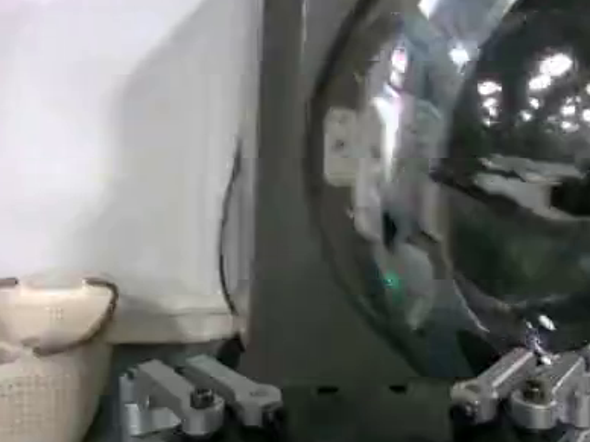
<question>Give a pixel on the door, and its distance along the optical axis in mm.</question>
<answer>(529, 137), 611 mm</answer>
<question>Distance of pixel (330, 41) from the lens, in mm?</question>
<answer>I'd say 555 mm.</answer>
